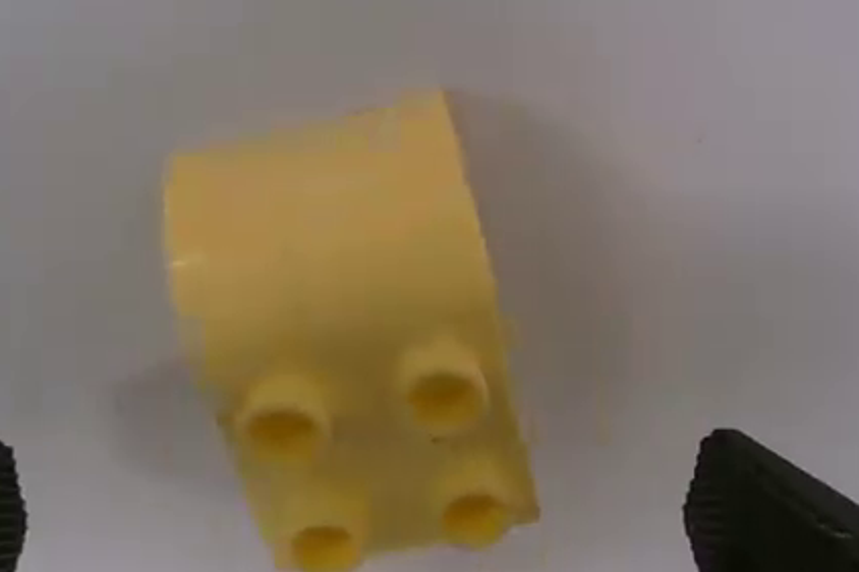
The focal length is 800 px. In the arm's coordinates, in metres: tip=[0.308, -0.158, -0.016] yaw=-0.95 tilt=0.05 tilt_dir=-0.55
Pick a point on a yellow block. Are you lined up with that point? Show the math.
Yellow block: pixel (347, 288)
Where the gripper would land: (357, 481)
Error right in the picture ≈ -0.001 m
Error up in the picture ≈ 0.029 m
Picture right, in the arm's axes = (cos(yaw), sin(yaw)) = (cos(-0.95), sin(-0.95)) = (0.582, -0.813)
Picture up, in the arm's axes = (-sin(yaw), cos(yaw)) = (0.813, 0.582)
Move = error right * picture right + error up * picture up = -0.001 * (0.582, -0.813) + 0.029 * (0.813, 0.582) = (0.023, 0.018) m
Goal = tip + move = (0.308, -0.158) + (0.023, 0.018) = (0.331, -0.140) m
Length of the move = sqrt(0.023^2 + 0.018^2) = 0.029 m
Lined up (within 0.02 m)? 0.029 >= 0.02, so no
